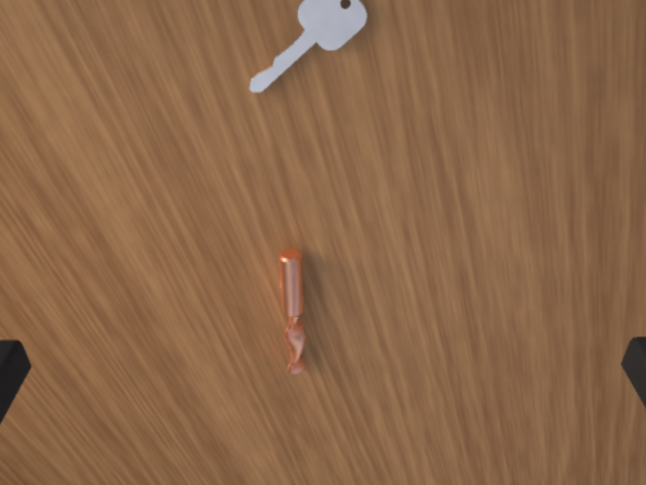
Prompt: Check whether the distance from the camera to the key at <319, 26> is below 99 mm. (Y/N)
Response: N

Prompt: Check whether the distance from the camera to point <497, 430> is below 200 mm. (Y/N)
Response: N

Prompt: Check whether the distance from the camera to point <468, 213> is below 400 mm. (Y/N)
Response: Y

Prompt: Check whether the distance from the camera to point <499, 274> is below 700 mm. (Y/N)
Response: Y

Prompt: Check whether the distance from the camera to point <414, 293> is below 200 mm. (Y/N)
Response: N

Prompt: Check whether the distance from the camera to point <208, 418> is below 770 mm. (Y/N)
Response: Y

